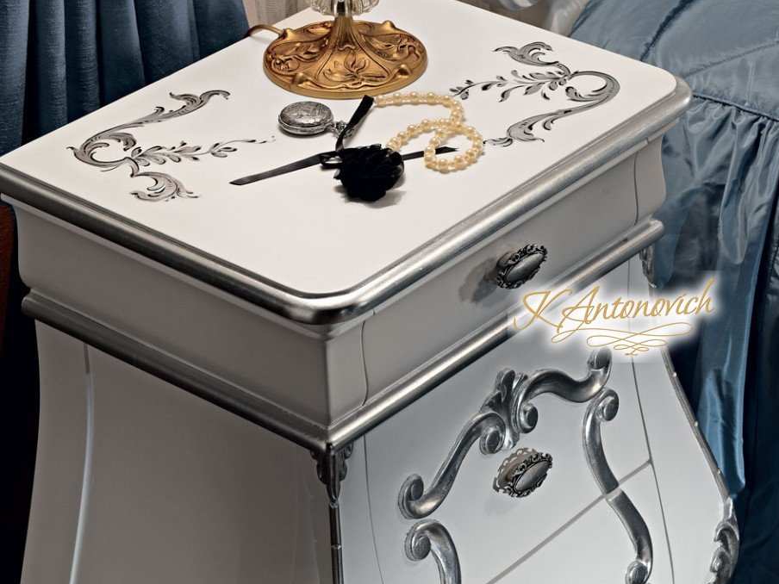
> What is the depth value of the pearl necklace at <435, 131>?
196.4 centimetres from the camera.
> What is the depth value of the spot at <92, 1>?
213.2 centimetres from the camera.
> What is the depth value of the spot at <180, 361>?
188.8 centimetres from the camera.
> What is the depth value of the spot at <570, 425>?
208.7 centimetres from the camera.
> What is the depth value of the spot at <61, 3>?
210.7 centimetres from the camera.
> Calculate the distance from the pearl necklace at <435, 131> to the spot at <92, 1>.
Around 37.5 centimetres.
